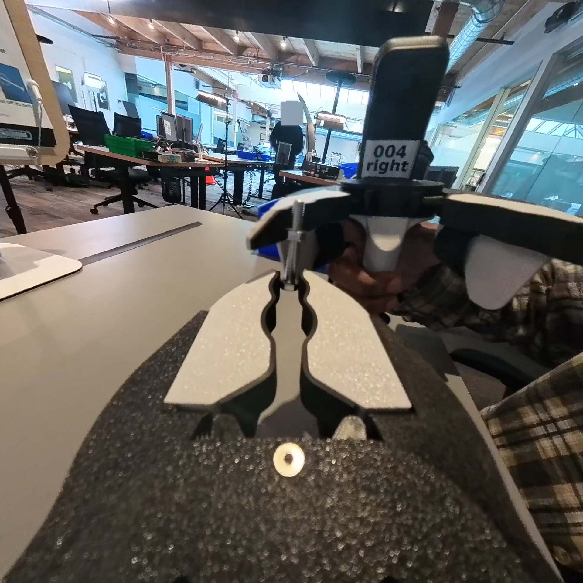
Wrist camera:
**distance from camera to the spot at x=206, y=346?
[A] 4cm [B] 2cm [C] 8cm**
[C] 8cm

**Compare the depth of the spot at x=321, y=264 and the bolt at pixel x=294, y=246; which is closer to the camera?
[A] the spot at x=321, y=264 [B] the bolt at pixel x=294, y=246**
[B] the bolt at pixel x=294, y=246

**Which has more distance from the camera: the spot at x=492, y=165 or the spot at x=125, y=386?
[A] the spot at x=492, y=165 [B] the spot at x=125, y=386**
[A] the spot at x=492, y=165

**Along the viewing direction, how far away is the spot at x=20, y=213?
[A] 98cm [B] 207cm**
[A] 98cm

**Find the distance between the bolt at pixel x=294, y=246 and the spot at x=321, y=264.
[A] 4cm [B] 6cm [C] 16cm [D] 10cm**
[B] 6cm

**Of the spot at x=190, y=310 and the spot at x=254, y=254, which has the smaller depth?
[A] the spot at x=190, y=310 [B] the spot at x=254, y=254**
[A] the spot at x=190, y=310

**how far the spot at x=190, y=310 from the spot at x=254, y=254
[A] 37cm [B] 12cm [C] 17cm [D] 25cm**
[D] 25cm

